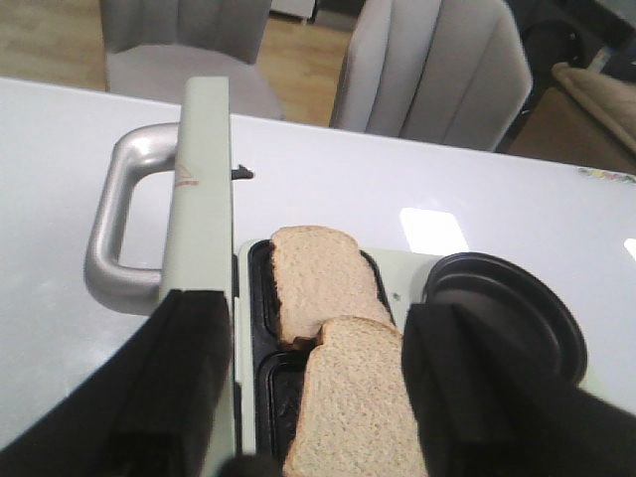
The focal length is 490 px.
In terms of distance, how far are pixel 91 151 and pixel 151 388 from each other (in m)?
0.602

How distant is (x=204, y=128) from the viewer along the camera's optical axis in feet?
0.978

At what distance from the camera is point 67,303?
45.4 cm

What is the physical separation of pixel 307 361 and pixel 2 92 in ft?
1.839

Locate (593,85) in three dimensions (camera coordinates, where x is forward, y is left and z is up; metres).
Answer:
(1.624, -0.908, 0.431)

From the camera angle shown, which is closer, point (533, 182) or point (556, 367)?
point (556, 367)

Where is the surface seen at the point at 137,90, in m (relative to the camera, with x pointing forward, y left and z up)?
(1.290, 0.477, 0.330)

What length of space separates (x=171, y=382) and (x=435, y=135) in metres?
1.352

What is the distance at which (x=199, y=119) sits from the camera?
30.6 centimetres

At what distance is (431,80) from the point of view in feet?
4.242

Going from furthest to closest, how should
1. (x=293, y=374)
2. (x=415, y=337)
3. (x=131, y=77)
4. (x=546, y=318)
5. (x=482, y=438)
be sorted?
(x=131, y=77) → (x=546, y=318) → (x=293, y=374) → (x=415, y=337) → (x=482, y=438)

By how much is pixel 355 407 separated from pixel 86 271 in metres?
0.230

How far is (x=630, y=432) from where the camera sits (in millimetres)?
64

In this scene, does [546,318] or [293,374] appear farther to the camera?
[546,318]

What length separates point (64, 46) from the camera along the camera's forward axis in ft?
7.557

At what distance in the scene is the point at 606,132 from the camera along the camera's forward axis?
1518mm

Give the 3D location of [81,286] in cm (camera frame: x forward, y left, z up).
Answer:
(47.1, 22.7, -6.7)

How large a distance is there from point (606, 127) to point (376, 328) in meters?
1.435

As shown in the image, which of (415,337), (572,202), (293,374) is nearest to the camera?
(415,337)

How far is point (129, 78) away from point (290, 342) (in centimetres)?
114.5

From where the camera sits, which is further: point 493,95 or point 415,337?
point 493,95

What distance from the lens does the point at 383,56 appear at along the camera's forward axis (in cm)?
120.9

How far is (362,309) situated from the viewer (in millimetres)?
444
